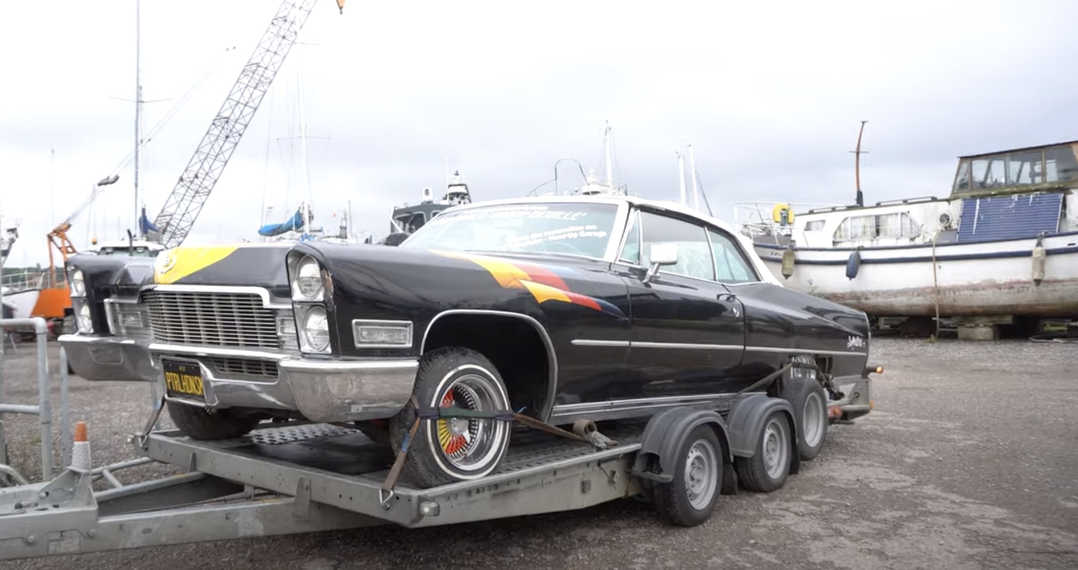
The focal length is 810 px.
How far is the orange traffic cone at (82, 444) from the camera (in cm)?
309.4
